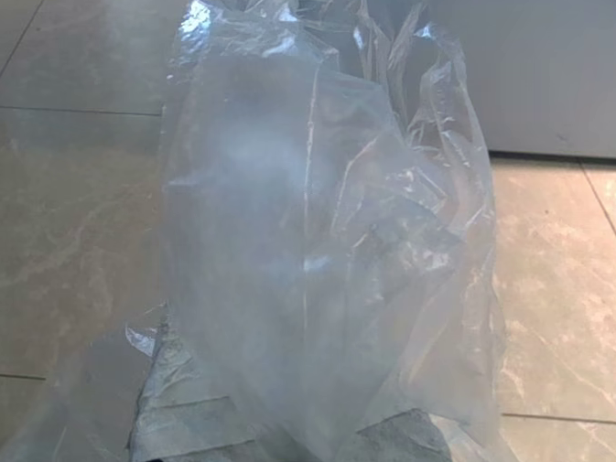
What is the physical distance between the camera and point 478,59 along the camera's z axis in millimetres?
1053

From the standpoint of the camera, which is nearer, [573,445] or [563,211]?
[573,445]

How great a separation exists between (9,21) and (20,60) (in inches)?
7.53

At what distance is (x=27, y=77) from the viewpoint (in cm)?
122.4

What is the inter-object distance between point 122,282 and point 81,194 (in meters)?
0.217

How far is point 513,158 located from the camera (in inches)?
48.53

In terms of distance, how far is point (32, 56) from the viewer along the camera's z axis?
4.203ft

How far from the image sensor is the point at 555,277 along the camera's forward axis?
40.61 inches

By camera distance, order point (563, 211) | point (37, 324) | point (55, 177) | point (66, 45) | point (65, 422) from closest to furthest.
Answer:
point (65, 422) → point (37, 324) → point (55, 177) → point (563, 211) → point (66, 45)

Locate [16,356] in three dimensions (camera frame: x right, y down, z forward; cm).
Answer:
(-41.0, 17.8, 78.2)

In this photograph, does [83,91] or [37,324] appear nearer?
[37,324]

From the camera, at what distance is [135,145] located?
1116mm

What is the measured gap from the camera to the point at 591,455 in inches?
32.56

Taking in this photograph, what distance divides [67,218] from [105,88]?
39.3cm

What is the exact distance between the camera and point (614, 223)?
3.743 ft

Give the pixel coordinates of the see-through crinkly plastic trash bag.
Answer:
(321, 198)

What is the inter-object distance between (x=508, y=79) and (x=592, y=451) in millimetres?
606

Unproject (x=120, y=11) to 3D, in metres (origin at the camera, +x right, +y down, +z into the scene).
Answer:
(-0.484, -0.570, 1.459)
